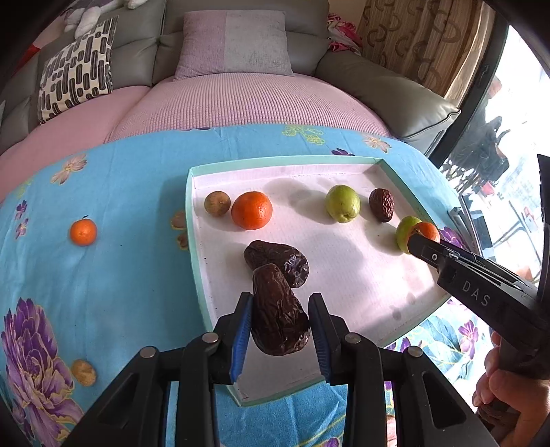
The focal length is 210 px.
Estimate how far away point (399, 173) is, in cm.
33.4
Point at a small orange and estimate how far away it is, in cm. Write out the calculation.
Pixel: (253, 208)
Edge pixels: (231, 213), (272, 207)
Size in the image = sqrt((272 - 231)^2 + (213 - 207)^2) = 41 px
Real size ≈ 3.8 cm
Distance from the camera = focal length * real size / size in the image = 210 * 3.8 / 41 = 19.5 cm
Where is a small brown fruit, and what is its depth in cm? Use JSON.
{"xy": [381, 200], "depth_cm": 23.6}
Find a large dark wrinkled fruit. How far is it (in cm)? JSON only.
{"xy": [279, 318], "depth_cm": 10.3}
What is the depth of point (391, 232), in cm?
24.3
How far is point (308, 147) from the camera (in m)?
0.315
